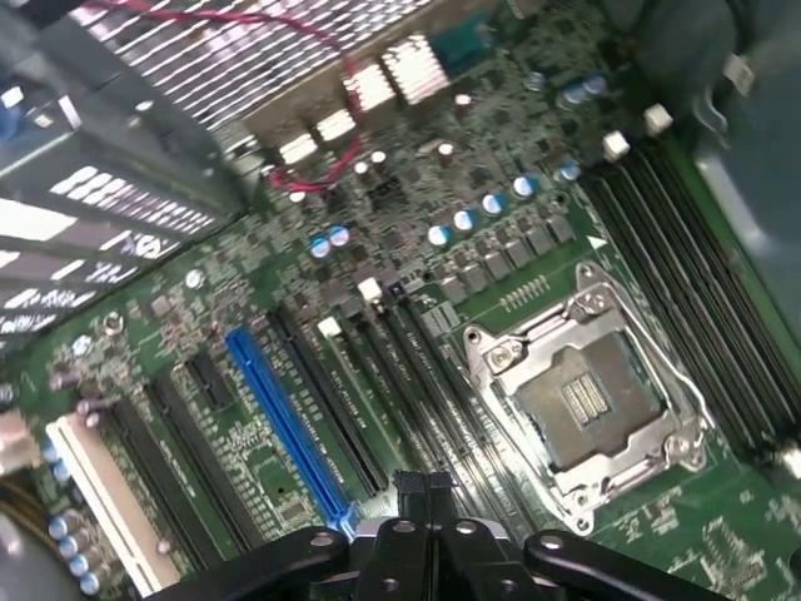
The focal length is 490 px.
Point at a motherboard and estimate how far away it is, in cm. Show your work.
Pixel: (521, 307)
Opposite edges: (103, 300), (769, 300)
Apparent span = 769 − 103 = 666 px
Actual span ≈ 29.0 cm
Distance from the camera = focal length × actual span / apparent span = 490 × 29.0 / 666 = 21.3 cm
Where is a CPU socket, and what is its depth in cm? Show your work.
Pixel: (580, 387)
Opposite edges: (541, 313), (640, 483)
Apparent span = √((640 − 541)² + (483 − 313)²) = 197 px
Actual span ≈ 8.3 cm
Distance from the camera = focal length × actual span / apparent span = 490 × 8.3 / 197 = 20.6 cm
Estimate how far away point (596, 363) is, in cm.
20.9
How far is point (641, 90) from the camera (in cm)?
21.1
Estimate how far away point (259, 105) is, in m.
0.179
